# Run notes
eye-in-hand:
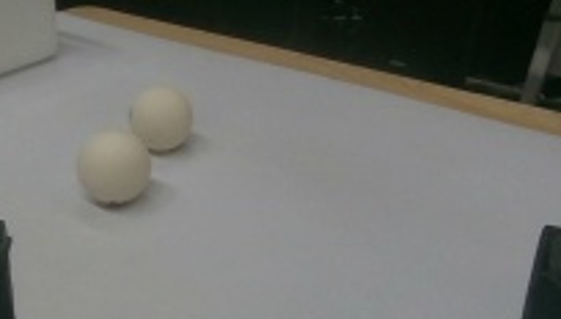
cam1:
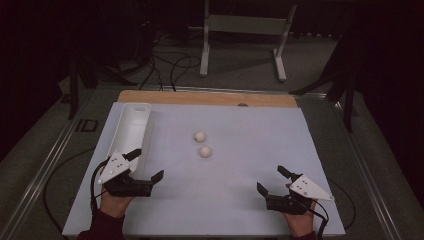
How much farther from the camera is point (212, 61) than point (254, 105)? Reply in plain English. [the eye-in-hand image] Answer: Looks like 80mm.
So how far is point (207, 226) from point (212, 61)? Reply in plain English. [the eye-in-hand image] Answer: approx 254mm
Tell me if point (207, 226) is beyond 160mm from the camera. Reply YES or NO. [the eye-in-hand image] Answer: YES.
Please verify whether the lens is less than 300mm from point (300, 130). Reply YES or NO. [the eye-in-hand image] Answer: NO.
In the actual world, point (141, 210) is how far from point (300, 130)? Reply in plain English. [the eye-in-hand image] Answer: Just about 140mm.
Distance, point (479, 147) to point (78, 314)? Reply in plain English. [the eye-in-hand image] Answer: Looks like 279mm.
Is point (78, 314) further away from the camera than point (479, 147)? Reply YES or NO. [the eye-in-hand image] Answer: NO.
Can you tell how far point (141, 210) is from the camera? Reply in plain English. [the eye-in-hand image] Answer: The depth is 316mm.
